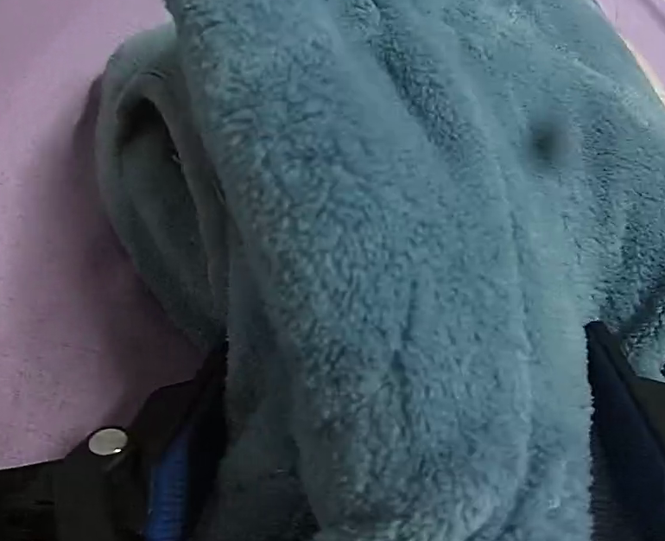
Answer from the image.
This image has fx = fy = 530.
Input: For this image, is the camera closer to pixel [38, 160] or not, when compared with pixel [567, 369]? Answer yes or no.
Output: No.
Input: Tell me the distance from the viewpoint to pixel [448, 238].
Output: 7.5 centimetres.
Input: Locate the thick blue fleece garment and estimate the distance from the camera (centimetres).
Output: [394, 162], 7.7 centimetres
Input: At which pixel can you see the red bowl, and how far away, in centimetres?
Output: I can't answer that: there isn't a red bowl in the photo.
